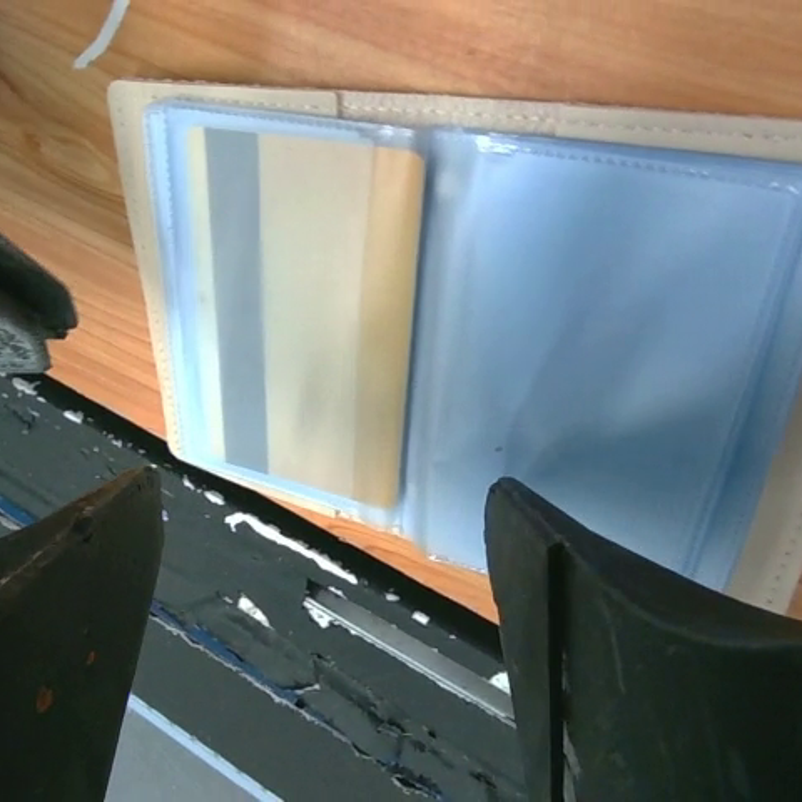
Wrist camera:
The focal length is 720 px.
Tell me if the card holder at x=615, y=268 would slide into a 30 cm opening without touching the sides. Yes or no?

yes

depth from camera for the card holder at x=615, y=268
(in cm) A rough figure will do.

13 cm

